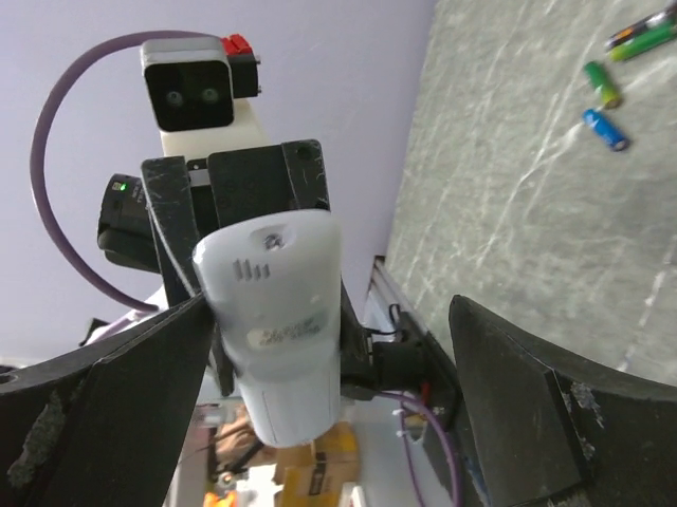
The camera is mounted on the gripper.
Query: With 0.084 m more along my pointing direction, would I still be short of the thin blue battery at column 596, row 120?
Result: yes
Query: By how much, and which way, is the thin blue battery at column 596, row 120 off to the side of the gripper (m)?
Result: 0.181 right
